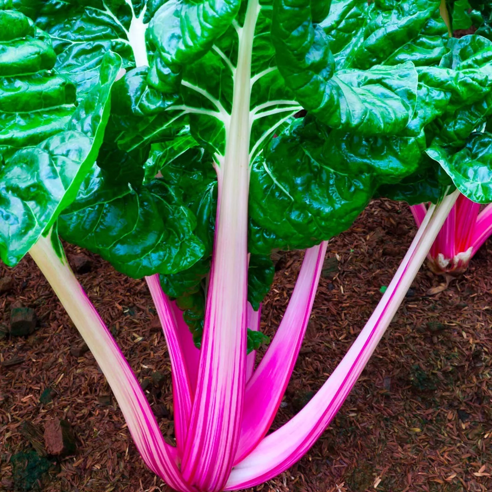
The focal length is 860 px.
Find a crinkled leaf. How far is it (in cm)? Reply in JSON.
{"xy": [132, 226], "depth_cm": 61.0}
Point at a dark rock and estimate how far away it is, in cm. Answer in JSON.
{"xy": [59, 437], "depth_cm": 74.4}
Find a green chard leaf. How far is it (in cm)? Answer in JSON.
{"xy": [320, 182], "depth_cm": 60.6}
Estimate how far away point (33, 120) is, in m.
0.562
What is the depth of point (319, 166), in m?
0.606
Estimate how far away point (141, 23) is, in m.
0.666
